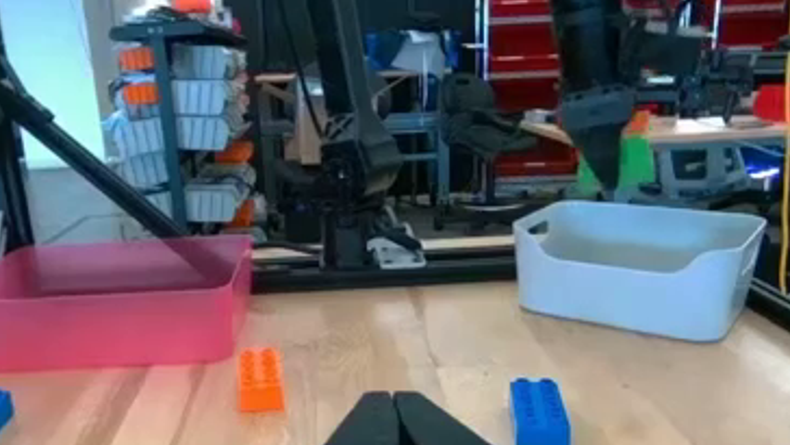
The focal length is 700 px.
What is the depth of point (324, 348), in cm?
60.6
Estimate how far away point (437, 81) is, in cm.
399.8
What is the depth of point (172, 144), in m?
2.689
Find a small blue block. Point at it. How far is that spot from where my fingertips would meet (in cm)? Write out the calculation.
Where the fingertips would meet: pixel (390, 417), depth ≈ 10.9 cm
Small blue block: pixel (539, 407), depth ≈ 44.7 cm
Forward = object depth − fingertip depth = 44.7 − 10.9 = 33.8 cm
Right of the fingertips ≈ 12.8 cm
Down from the fingertips ≈ 5.1 cm
Distance = √(forward² + right² + down²) = √(33.8² + 12.8² + 5.1²) = 36.5 cm
